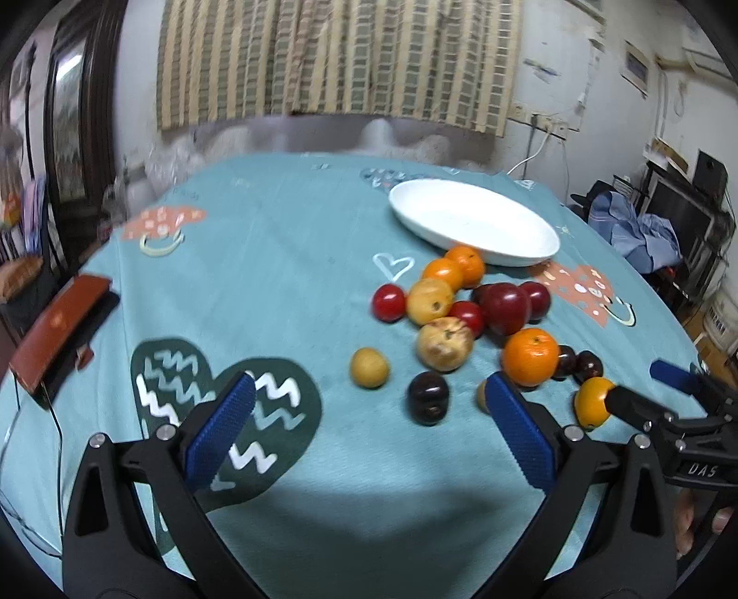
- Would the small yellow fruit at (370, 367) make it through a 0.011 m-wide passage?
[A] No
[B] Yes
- [A]
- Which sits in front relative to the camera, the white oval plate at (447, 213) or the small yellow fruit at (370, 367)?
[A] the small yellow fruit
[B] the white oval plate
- [A]
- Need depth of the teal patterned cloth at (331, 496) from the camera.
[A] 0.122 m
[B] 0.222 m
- [A]
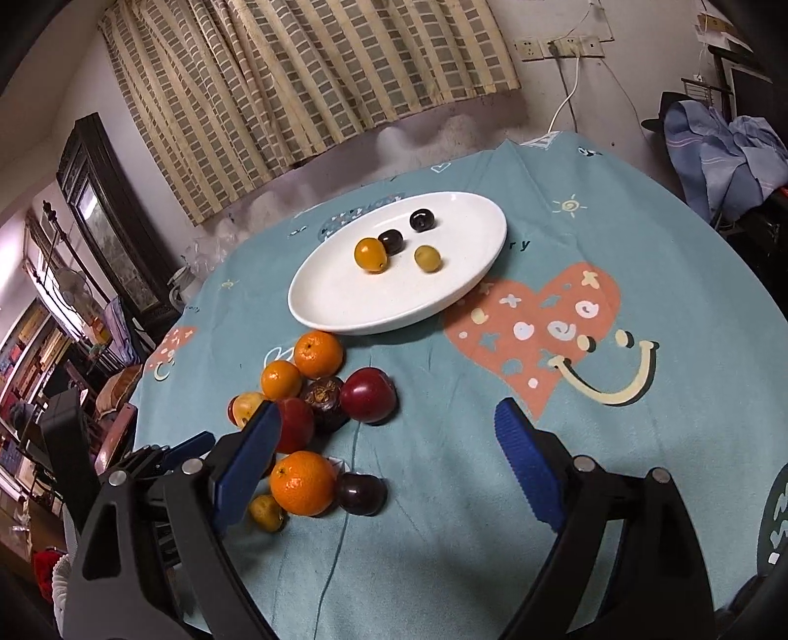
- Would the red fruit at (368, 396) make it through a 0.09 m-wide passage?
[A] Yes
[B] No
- [A]
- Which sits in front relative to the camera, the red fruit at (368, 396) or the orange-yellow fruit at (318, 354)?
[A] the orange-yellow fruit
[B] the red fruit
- [B]
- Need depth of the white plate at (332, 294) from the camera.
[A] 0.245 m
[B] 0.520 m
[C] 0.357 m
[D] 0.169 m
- [C]
